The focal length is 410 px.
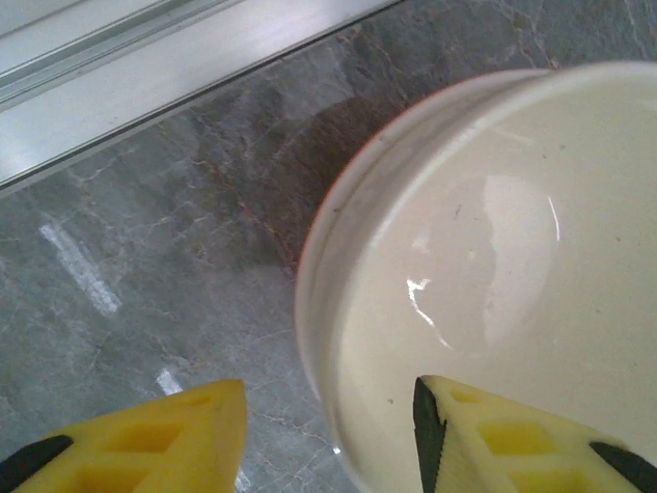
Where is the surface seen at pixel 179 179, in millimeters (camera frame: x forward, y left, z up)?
(140, 52, 23)

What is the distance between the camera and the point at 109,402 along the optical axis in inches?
6.24

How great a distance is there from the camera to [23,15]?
13.0 centimetres

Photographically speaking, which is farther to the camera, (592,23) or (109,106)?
(592,23)

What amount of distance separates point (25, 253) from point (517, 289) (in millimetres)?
167

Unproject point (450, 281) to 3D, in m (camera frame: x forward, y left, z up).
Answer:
(0.141, -0.042, -0.012)

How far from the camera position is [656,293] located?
0.372 ft

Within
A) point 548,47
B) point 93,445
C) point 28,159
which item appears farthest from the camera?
point 548,47

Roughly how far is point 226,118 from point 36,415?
135mm

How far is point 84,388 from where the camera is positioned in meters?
0.155

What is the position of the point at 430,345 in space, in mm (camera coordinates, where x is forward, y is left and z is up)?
(141, -35, -34)

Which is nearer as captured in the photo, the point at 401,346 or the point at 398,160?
the point at 398,160

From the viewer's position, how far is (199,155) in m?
0.139

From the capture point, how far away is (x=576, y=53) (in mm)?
155

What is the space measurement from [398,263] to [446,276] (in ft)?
0.062

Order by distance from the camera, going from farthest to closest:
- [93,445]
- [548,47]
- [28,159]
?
[548,47], [28,159], [93,445]

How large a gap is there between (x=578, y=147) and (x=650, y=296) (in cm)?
4.9

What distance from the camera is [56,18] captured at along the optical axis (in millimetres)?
130

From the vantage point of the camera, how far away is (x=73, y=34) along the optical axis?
0.430ft

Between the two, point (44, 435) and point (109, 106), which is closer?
point (109, 106)

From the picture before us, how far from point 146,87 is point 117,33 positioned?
0.064 feet

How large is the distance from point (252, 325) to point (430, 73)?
0.116 m

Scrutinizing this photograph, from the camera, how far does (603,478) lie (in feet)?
0.179
